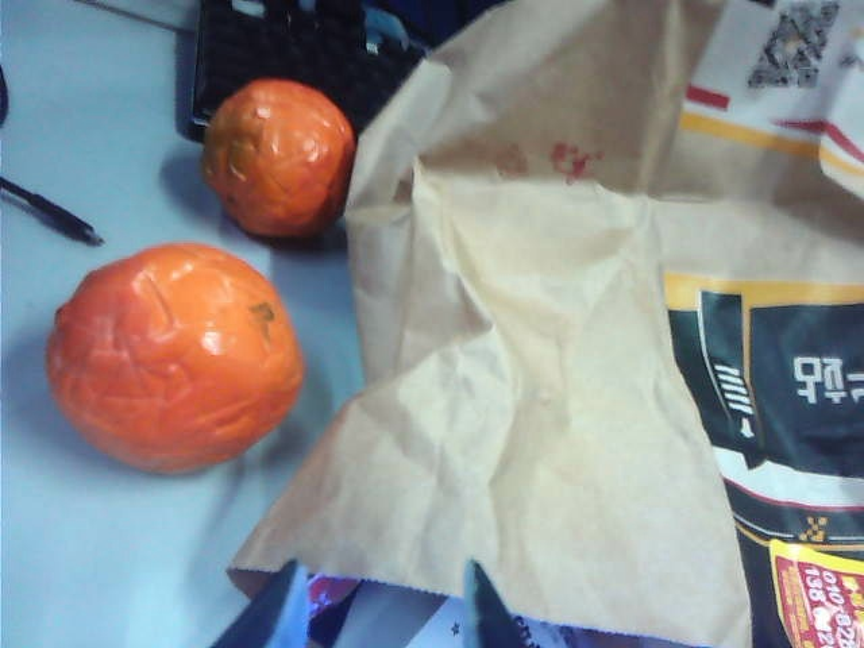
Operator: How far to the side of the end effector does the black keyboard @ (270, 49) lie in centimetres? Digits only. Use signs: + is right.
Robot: -10.4
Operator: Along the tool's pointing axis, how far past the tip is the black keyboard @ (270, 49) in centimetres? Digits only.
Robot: 36.1
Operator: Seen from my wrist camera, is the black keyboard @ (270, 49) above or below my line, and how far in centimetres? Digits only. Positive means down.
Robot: -4.3
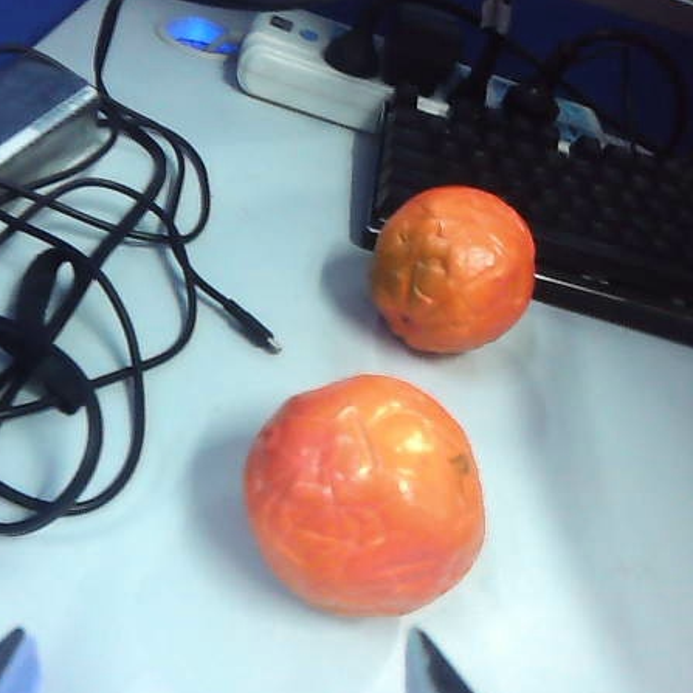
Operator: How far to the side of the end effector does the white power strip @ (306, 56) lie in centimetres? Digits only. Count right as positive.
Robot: +1.8
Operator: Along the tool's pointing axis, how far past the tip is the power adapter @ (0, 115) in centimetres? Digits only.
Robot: 28.1
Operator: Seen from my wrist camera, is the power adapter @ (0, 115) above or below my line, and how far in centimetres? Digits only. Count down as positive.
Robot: -1.8
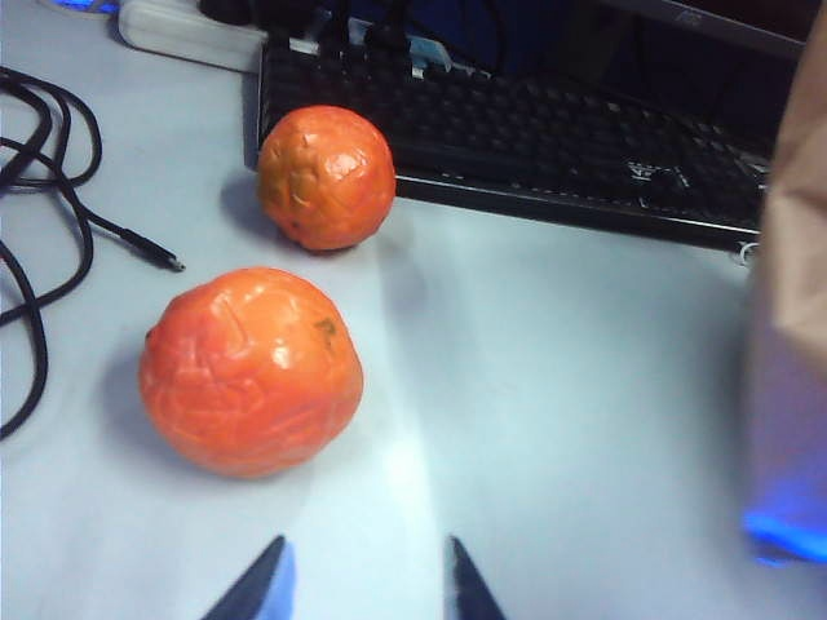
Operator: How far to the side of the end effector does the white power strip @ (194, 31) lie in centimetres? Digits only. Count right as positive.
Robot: -16.3
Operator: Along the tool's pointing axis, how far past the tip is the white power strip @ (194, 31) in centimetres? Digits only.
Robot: 41.1
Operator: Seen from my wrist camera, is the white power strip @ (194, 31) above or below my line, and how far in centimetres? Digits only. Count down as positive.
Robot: -4.9
